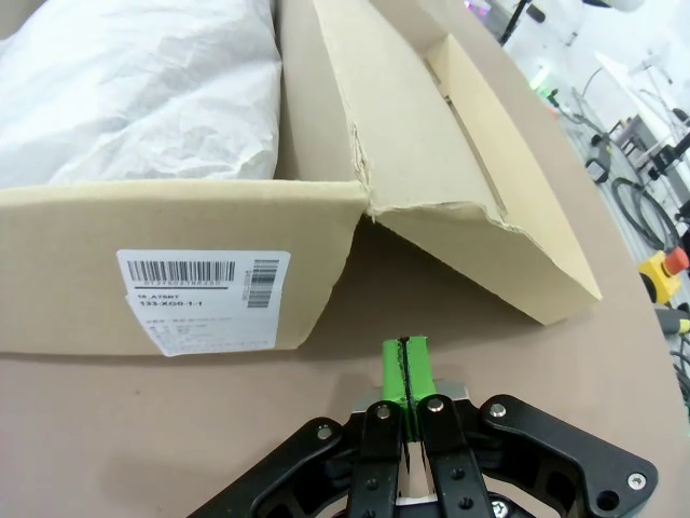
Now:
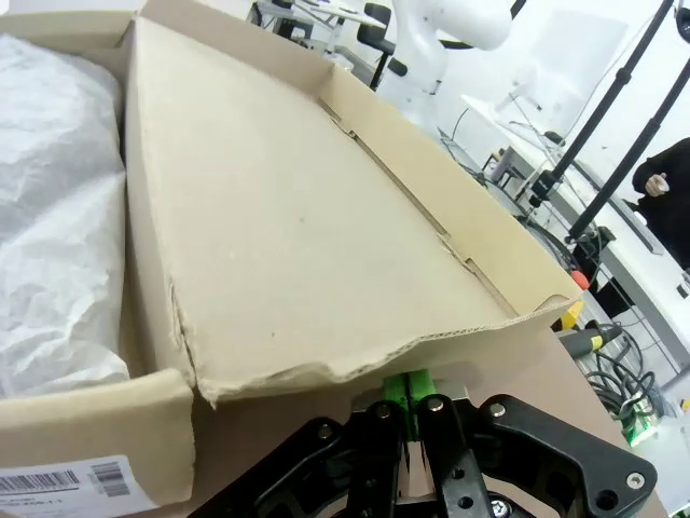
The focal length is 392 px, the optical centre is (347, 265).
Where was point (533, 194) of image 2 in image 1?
[652, 166]
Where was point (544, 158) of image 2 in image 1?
[669, 132]
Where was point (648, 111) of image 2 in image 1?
out of view
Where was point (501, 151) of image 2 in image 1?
[628, 119]
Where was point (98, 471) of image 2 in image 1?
[257, 268]
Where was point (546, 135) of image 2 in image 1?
[673, 111]
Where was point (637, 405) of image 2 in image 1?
out of view
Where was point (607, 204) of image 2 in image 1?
out of view
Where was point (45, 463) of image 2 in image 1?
[216, 248]
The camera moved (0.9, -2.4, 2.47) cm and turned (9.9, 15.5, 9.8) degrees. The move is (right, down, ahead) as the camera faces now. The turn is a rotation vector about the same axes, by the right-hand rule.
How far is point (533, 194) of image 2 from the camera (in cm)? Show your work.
In image 1: (652, 166)
Lens distortion: too large to triangulate
Estimated depth ≈ 97.3 cm
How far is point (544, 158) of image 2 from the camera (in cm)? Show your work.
In image 1: (669, 132)
Lens distortion: too large to triangulate
Estimated depth ≈ 104.8 cm
